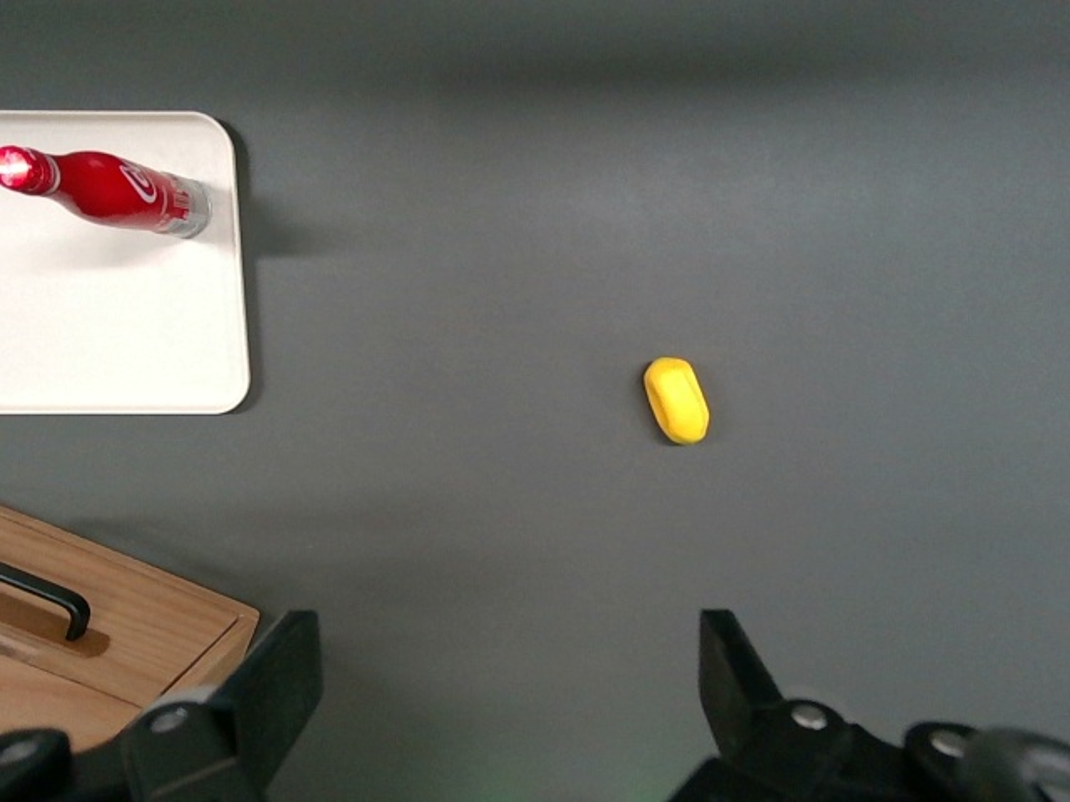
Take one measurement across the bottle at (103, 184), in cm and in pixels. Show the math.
True span ≈ 4.9 cm
Endpoints: (95, 221), (111, 154)
Apparent span = √((111 − 95)² + (221 − 154)²) = 69 px
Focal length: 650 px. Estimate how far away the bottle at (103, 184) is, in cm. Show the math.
Distance from the camera = focal length × true span / apparent span = 650 × 4.9 / 69 = 46.2 cm
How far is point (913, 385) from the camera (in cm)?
61.0
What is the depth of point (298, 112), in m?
0.563
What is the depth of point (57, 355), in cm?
59.4
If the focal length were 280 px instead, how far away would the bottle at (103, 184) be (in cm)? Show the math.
Distance from the camera = focal length × true span / apparent span = 280 × 4.9 / 69 = 19.9 cm
